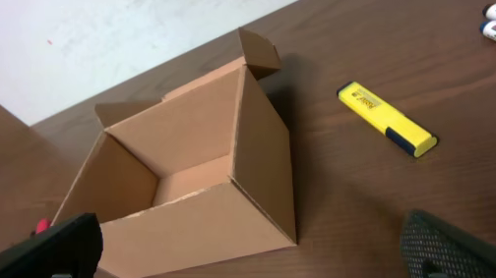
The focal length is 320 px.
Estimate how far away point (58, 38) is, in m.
0.72
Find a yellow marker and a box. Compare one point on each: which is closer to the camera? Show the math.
Yellow marker: at (414, 139), depth ≈ 25.0 cm
Box: at (183, 183), depth ≈ 39.1 cm
Comparison: 25.0 < 39.1
Answer: yellow marker
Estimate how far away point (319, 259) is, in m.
0.24
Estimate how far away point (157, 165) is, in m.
0.40
